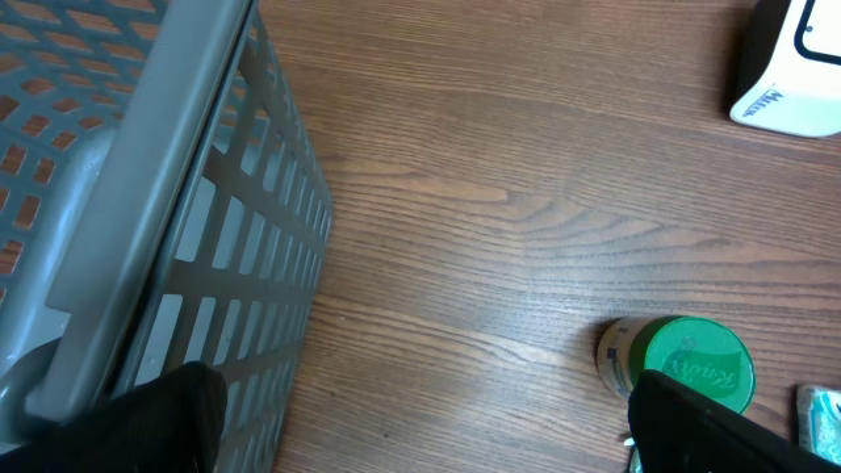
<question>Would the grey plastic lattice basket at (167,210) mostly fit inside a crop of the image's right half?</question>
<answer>no</answer>
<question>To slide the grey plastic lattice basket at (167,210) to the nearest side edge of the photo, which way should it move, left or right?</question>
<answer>left</answer>
